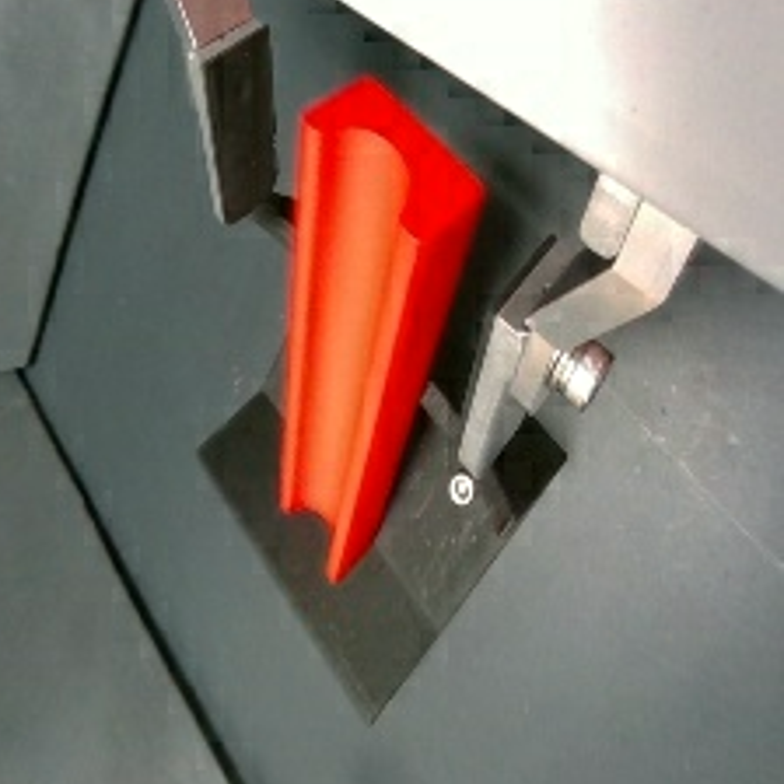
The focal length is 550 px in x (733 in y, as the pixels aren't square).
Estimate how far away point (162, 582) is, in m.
0.338
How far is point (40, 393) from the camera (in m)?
0.399
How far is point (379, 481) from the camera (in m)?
0.194
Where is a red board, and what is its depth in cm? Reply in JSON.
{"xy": [386, 218], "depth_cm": 13.3}
